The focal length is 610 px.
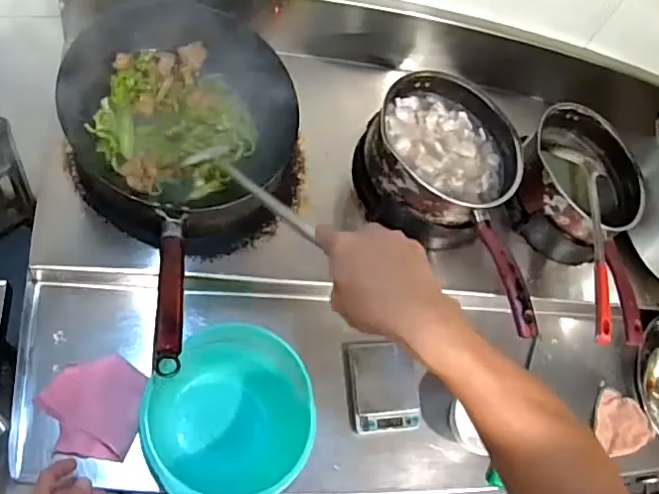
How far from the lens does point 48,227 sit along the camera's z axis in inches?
32.30

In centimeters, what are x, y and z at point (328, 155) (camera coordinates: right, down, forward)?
(0.2, -14.3, 95.6)

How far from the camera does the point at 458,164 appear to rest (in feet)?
3.039

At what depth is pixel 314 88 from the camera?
100.3 centimetres

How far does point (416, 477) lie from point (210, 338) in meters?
0.374

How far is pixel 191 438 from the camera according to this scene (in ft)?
2.534

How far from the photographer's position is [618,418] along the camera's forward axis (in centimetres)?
97.6

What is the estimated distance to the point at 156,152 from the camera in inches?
32.34

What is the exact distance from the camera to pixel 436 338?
0.435 metres

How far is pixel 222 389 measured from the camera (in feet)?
2.625

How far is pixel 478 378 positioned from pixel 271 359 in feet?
1.376

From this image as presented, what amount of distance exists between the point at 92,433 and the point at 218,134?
0.452 m

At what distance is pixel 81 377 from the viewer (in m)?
0.749

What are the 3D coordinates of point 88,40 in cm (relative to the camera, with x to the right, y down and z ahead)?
(-31.4, -29.1, 76.0)

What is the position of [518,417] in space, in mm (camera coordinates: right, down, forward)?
(144, 118, 421)
